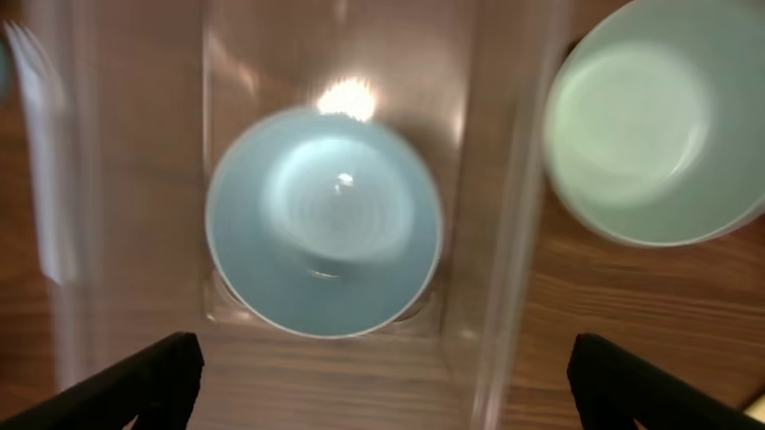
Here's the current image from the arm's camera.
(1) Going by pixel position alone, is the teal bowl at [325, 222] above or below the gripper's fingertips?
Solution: Above.
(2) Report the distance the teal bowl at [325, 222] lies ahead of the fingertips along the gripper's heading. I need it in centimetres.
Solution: Approx. 14.1 centimetres.
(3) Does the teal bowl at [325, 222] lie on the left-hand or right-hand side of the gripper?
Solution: Left.
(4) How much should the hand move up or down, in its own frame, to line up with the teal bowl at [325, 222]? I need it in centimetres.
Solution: 3.3 centimetres down.
